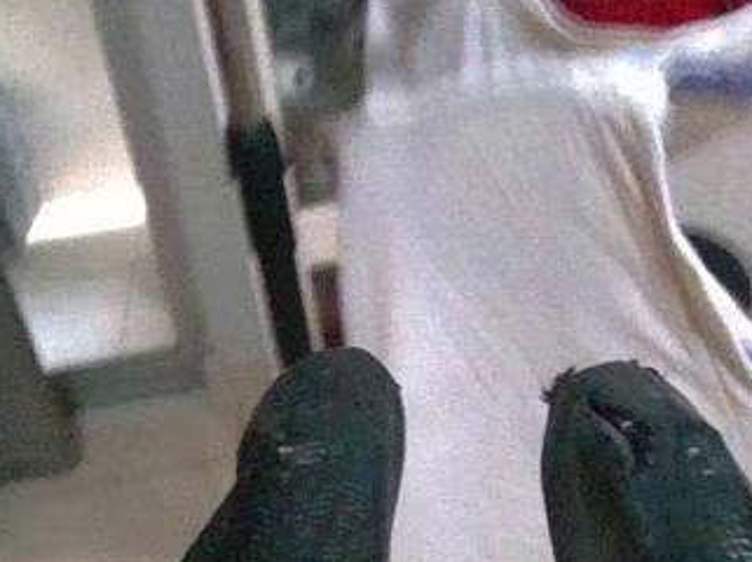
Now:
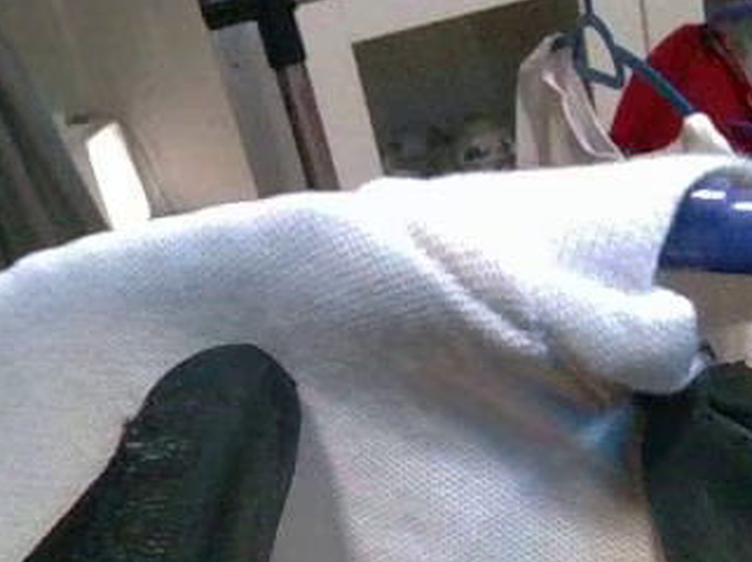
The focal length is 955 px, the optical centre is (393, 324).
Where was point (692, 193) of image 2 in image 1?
moved
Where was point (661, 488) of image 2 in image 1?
on the gripper
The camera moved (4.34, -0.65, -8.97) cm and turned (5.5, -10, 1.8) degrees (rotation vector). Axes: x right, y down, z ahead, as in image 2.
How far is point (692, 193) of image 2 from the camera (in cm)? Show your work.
Match in image 1: it moved, so can't triangulate
Depth by eye ≈ 9.1 cm
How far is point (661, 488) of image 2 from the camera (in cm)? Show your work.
Match in image 1: it moves with the camera, so can't triangulate
Depth by eye ≈ 9.3 cm
